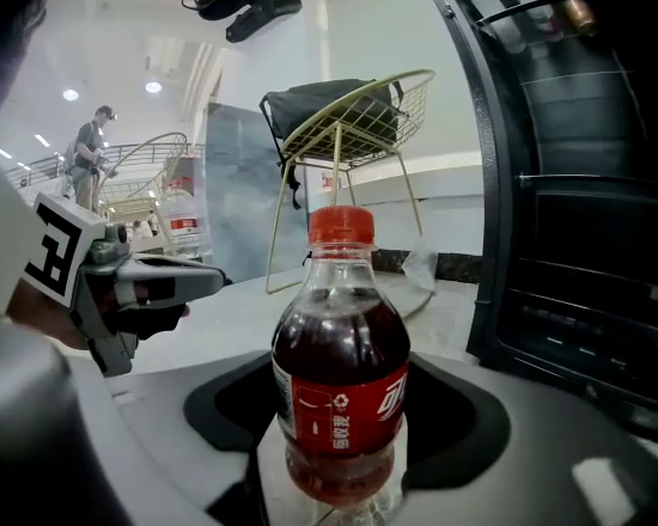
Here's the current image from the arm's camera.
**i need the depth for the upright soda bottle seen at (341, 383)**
2.2 inches.

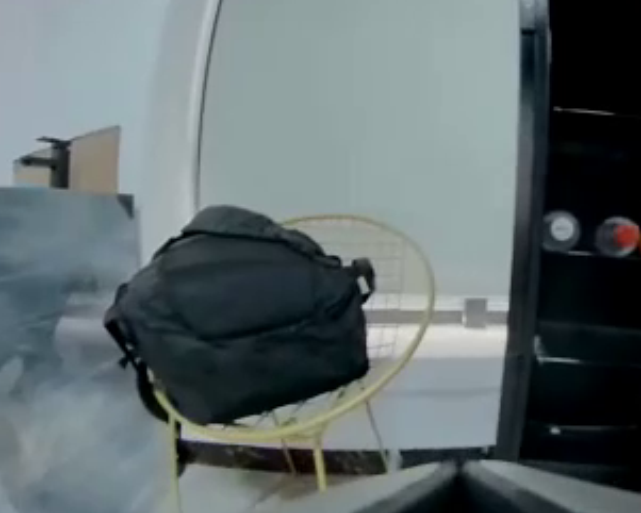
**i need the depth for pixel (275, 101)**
40.4 inches.

